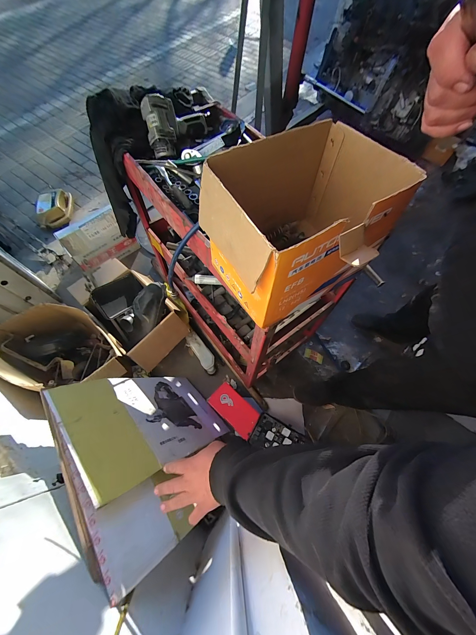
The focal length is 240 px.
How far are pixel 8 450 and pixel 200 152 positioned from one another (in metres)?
0.893

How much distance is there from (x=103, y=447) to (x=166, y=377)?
1.484 ft

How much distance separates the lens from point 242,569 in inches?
16.56

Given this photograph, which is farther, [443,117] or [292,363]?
[292,363]

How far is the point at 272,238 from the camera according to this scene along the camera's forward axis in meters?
0.509

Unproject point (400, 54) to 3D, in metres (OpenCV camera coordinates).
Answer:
(0.984, -1.593, 1.468)

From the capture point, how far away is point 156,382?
966 millimetres

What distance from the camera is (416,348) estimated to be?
580mm

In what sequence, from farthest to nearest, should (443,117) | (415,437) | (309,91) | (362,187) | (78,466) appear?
(309,91), (415,437), (78,466), (362,187), (443,117)

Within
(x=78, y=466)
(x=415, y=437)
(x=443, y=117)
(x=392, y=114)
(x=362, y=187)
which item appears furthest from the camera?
(x=392, y=114)

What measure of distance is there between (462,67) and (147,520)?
2.845 feet

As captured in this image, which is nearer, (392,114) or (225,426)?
(225,426)

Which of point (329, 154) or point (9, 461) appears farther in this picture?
point (9, 461)

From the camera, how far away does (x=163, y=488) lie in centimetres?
48.8

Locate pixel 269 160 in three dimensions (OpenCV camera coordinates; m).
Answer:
(0.052, -0.254, 0.392)

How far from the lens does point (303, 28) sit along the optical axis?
114.4 centimetres

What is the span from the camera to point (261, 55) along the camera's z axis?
1016mm

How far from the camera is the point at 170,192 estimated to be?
0.607 m

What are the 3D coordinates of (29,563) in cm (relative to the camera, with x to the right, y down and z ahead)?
(-35.2, 41.6, 40.9)

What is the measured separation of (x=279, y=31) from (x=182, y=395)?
62.93 inches

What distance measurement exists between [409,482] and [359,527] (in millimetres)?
65

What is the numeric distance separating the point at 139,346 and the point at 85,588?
0.702 meters

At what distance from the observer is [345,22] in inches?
61.36
